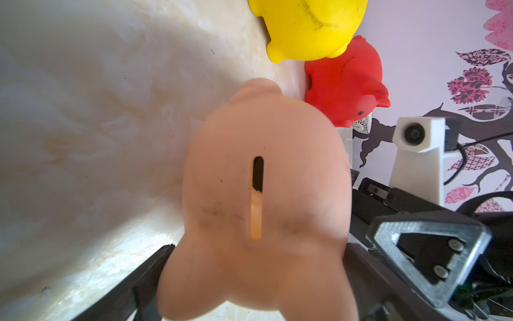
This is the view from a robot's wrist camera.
Please say distance from gripper finger tip until the red piggy bank located at (x=346, y=91). Answer in inches. 9.4 inches
Exercise: find the lateral displacement from the fingertips to the yellow piggy bank located at (x=312, y=28). Answer in inches. right 1.9 inches
Would moving the gripper 2.9 inches in its pointing direction leave it still before the yellow piggy bank located at (x=312, y=28)? Reply YES or NO. YES
how about the yellow piggy bank located at (x=312, y=28), up or down from the gripper axis in the gripper cam? up
